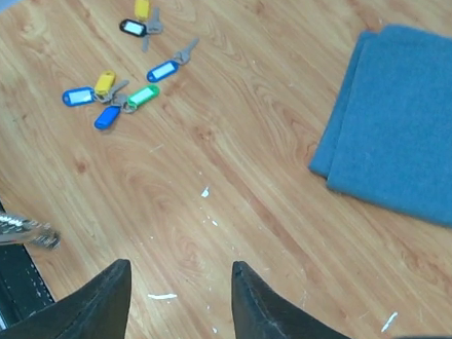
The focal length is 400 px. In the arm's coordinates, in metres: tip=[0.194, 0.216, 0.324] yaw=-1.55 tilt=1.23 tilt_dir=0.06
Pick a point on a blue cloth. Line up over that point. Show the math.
Blue cloth: at (422, 136)
Going straight down, the gripper lands at: (223, 335)
Error right in the image ~ 0.244 m
Error up in the image ~ 0.225 m
Image right, in the arm's axes = (cos(yaw), sin(yaw)) = (cos(-1.55), sin(-1.55)) = (0.021, -1.000)
Image up, in the arm's axes = (-sin(yaw), cos(yaw)) = (1.000, 0.021)
Move = error right * image right + error up * image up = 0.244 * (0.021, -1.000) + 0.225 * (1.000, 0.021) = (0.230, -0.239) m
Goal = tip + move = (0.194, 0.216) + (0.230, -0.239) = (0.424, -0.023) m
Distance to move = sqrt(0.230**2 + (-0.239)**2) = 0.332 m
Lined up before moving (within 0.02 m)? 0.332 >= 0.02, so no
